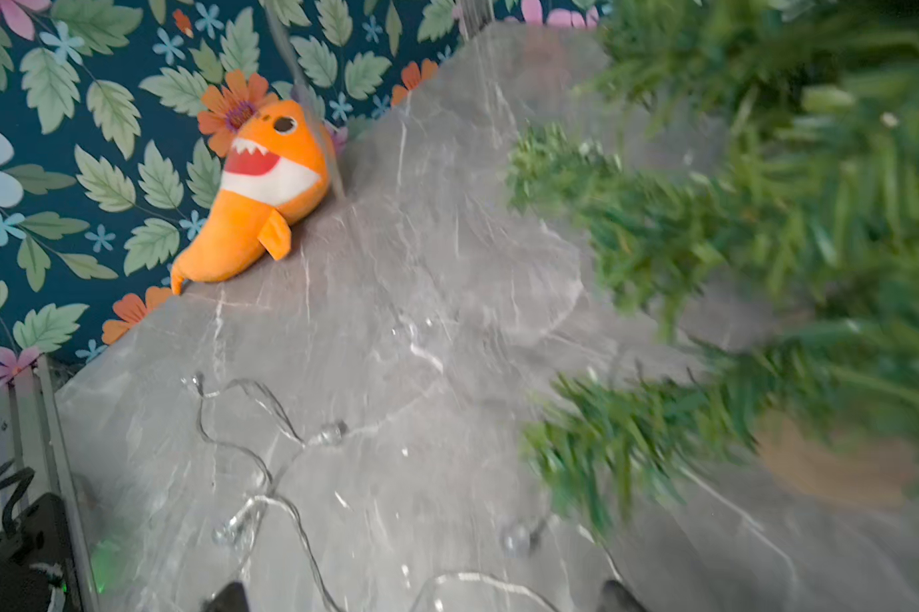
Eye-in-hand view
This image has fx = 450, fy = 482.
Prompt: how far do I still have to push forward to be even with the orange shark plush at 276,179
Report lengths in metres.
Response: 0.398 metres

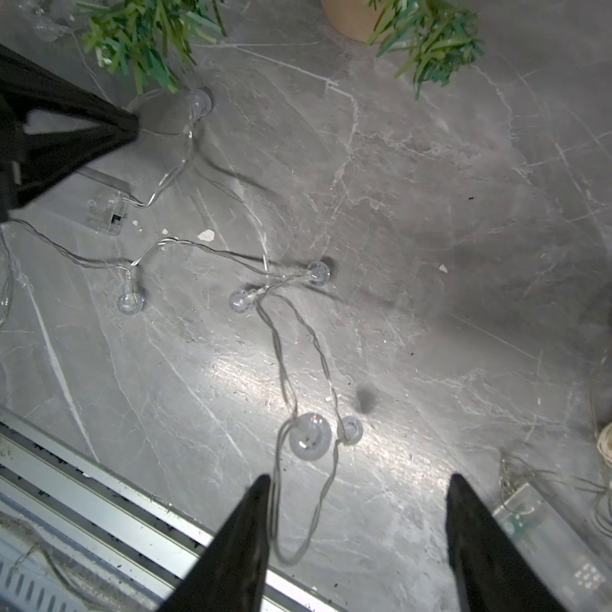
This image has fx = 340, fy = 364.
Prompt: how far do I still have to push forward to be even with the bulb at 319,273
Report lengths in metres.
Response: 0.164 metres

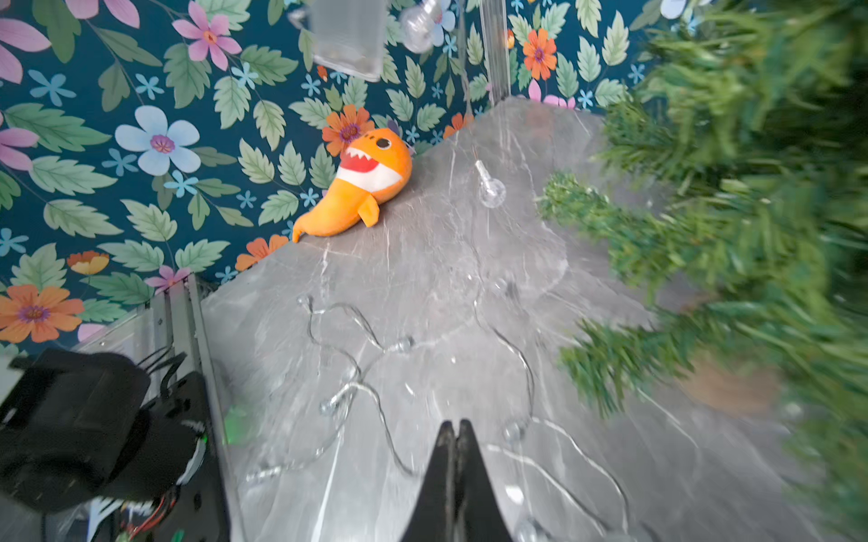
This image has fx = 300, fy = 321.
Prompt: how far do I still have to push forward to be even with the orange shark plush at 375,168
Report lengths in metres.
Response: 0.413 metres

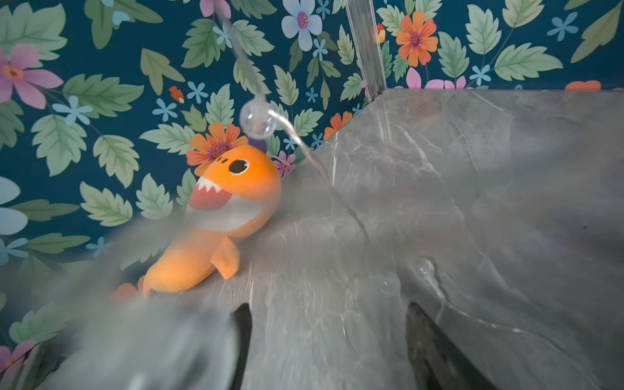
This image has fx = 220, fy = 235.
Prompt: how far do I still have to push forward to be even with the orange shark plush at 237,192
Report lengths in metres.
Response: 0.157 metres

